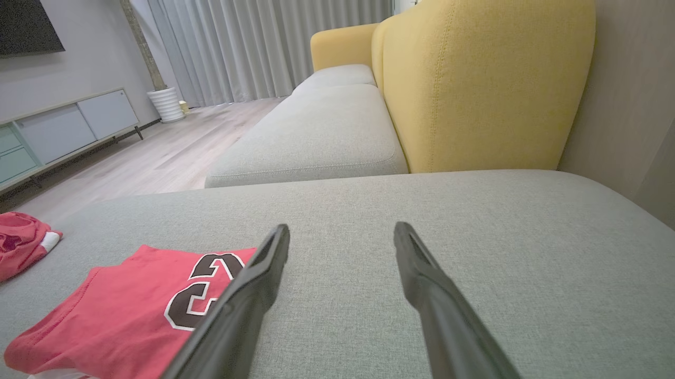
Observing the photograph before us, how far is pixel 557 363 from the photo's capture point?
19.2cm

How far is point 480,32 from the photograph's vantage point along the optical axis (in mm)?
439

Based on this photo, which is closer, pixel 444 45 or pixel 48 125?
pixel 444 45

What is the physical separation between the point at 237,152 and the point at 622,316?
0.815 m

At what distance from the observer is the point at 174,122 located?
10.289 ft

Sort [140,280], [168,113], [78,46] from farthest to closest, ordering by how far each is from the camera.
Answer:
[168,113]
[78,46]
[140,280]

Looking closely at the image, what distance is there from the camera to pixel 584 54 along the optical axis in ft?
1.438

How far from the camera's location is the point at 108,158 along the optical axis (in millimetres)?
2229

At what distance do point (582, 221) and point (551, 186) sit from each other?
0.100m

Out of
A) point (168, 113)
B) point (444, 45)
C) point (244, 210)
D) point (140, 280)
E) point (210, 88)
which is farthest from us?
point (210, 88)

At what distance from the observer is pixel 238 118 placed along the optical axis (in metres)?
2.839

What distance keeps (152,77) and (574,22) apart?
151.28 inches

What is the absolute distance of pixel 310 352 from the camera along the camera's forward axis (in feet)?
0.739

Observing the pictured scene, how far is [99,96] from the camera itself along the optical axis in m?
2.151

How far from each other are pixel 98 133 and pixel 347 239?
2840 mm

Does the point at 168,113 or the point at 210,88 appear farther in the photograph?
the point at 210,88

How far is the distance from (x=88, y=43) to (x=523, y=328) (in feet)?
12.530

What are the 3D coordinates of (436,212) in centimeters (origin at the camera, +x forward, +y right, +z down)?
(36.0, 13.7, 0.2)

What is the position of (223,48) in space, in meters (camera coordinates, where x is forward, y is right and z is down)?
(3.416, -1.530, -2.183)

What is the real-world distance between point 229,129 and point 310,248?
251.8 cm

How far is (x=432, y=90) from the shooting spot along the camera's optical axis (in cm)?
51.8

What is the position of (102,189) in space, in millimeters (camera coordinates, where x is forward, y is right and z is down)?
(1642, -1532, -144)

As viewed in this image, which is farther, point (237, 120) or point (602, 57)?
point (237, 120)
